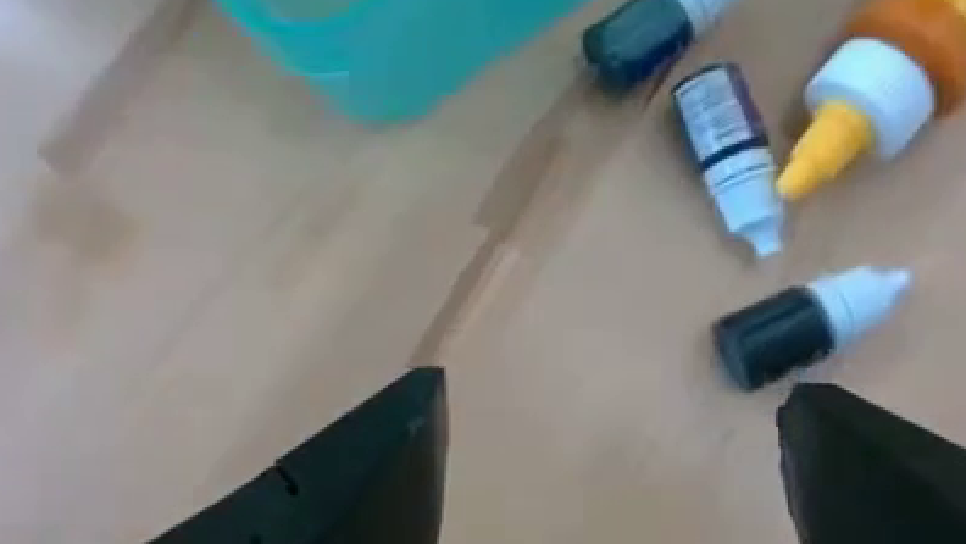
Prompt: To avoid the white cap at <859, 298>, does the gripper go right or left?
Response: left

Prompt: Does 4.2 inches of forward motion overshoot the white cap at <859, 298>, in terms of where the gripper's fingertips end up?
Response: yes

